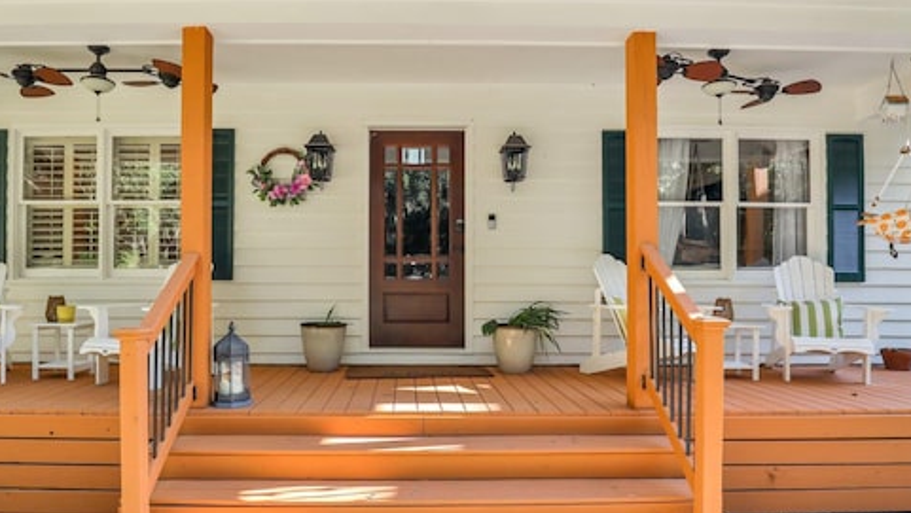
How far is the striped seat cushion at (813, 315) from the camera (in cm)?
458.6
